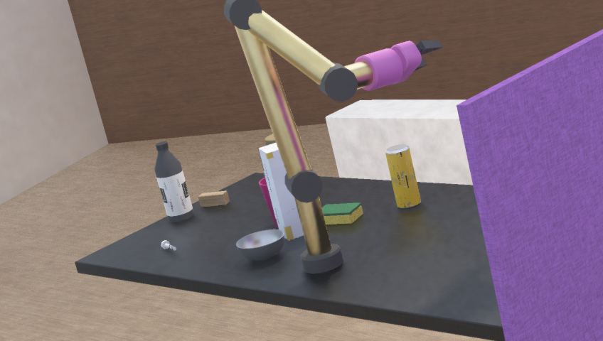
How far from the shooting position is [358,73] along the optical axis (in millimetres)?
2444

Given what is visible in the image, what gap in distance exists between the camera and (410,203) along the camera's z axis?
286.1 cm

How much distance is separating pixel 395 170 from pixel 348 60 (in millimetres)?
4243

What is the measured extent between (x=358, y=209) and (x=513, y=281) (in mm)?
783

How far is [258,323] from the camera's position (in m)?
4.684

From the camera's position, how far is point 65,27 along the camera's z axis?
777.3 cm

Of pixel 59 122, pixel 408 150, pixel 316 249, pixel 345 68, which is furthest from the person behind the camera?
pixel 59 122

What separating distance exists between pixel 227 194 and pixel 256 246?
17.23 inches

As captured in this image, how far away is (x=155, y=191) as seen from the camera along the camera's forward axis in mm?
6726

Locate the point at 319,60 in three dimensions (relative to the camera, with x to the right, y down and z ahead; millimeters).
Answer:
(33, -203, 2432)

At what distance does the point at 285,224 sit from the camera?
284.2 centimetres

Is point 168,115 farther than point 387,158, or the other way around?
point 168,115

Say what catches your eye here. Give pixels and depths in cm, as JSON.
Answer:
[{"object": "sponge", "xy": [342, 213], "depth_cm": 286.1}, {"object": "block", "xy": [213, 199], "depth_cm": 322.9}]

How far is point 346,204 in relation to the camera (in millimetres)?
2906

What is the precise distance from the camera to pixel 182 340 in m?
4.698

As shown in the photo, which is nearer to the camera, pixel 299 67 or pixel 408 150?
pixel 299 67

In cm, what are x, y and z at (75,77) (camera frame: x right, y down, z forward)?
(-133.9, -54.9, 781.5)

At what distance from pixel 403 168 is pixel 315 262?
14.13 inches
